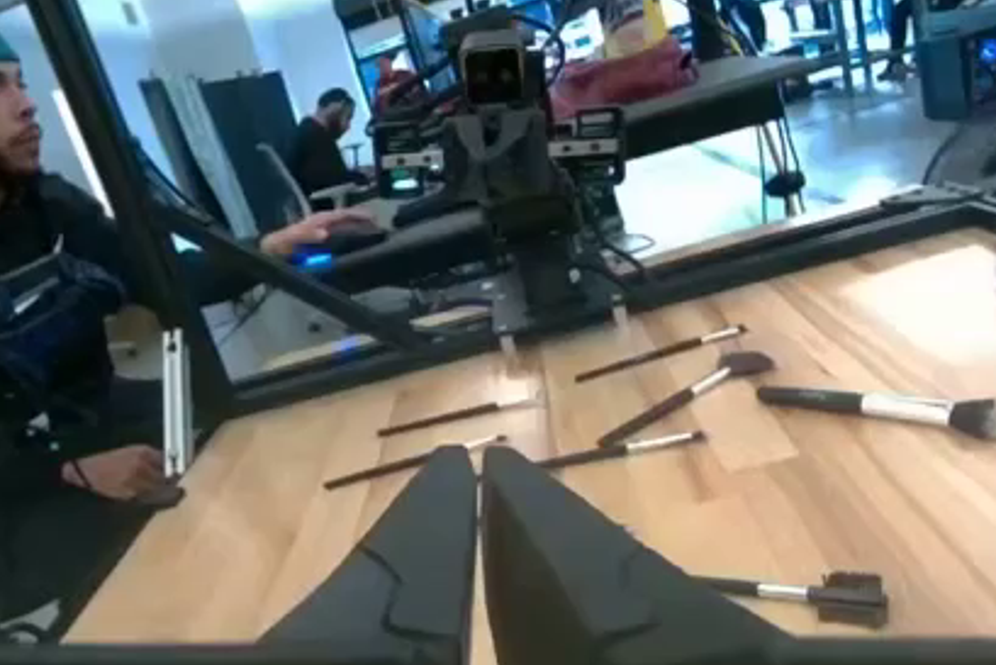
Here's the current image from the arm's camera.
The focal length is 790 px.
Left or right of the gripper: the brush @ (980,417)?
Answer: right
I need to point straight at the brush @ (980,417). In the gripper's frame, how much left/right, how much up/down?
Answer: 29.3 cm right, 12.4 cm down
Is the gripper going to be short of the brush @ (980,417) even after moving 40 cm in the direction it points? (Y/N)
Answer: N
